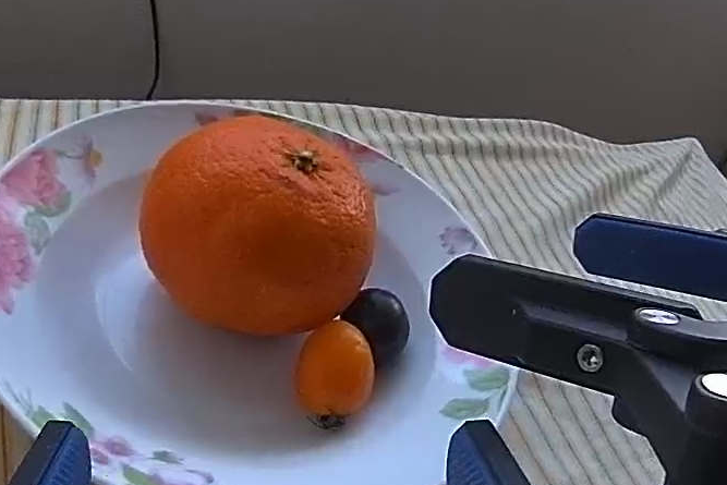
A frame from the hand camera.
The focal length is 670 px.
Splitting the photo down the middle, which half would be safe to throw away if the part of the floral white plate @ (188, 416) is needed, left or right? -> Right
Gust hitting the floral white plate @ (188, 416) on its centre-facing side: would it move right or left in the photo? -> Left
